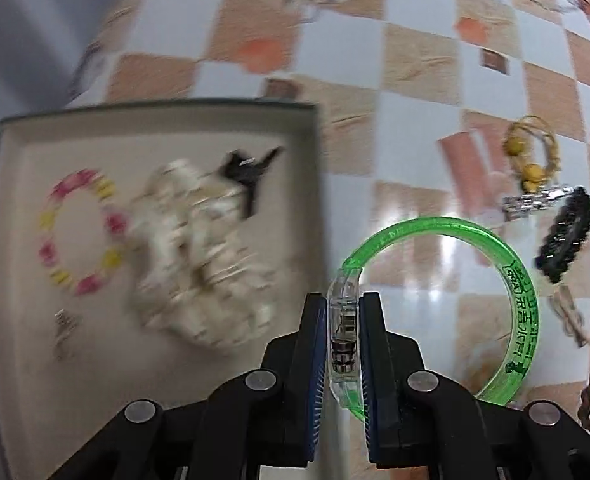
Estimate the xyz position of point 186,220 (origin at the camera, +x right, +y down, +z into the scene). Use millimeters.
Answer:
(-55, -9, 195)

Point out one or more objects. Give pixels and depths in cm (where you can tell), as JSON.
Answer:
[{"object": "black barrette", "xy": [568, 234], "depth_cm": 23.9}, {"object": "green translucent bangle", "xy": [504, 272]}, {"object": "cream scrunchie", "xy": [199, 260], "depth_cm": 19.9}, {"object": "silver clip", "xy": [535, 201], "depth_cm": 24.9}, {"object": "small beige clip", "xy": [571, 316], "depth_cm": 23.7}, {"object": "black clip", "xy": [247, 176], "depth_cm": 21.9}]

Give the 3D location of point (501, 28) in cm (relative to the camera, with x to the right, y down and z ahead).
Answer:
(17.8, -18.4, 27.2)

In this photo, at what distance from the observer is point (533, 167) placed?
9.71 inches

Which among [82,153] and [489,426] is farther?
[82,153]

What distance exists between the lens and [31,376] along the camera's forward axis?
0.20m

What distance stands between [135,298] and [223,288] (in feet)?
0.19

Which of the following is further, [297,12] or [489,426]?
[297,12]

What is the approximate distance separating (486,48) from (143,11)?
27.9 centimetres

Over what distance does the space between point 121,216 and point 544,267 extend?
284mm

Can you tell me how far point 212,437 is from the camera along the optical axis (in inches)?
2.60

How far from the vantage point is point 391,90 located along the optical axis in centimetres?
25.4

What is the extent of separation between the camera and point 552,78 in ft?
0.88

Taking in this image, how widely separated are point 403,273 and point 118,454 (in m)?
0.20

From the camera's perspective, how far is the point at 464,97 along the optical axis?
0.26 m

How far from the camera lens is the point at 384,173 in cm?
24.5

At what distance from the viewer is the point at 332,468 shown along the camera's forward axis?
0.675 feet

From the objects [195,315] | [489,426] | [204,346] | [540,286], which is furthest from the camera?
[540,286]
